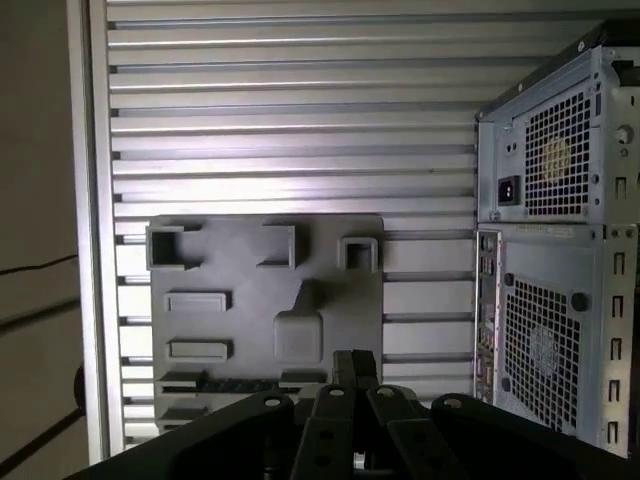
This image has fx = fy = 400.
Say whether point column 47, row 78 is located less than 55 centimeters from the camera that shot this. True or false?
false

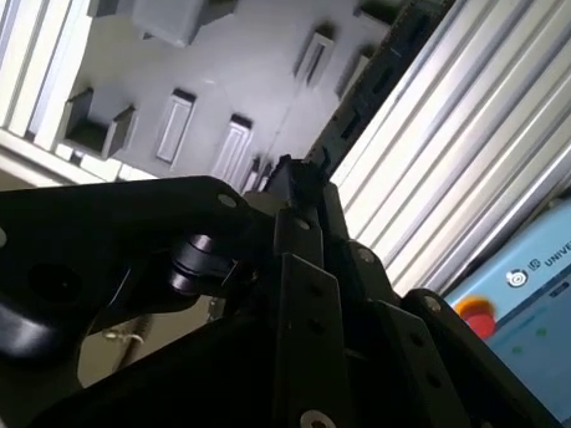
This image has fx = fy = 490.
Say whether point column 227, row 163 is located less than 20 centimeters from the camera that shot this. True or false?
false

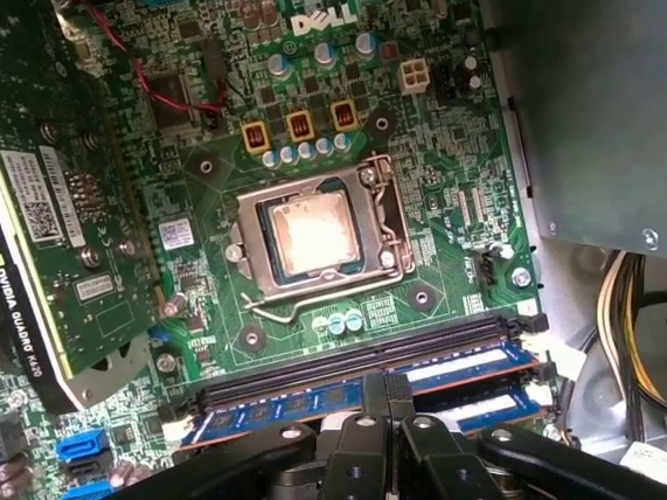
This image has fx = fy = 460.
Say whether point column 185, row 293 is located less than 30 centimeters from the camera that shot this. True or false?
true

